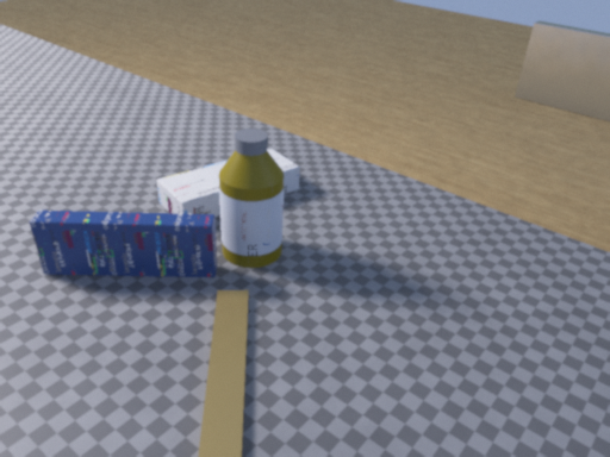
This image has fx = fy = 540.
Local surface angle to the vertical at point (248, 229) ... 0°
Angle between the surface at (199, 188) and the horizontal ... 0°
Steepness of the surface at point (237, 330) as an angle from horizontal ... 0°
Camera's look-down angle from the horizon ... 33°
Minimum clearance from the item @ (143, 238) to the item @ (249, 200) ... 1.2 centimetres
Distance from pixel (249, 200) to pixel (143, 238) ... 10.2 centimetres
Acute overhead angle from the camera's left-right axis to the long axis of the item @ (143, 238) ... 1°
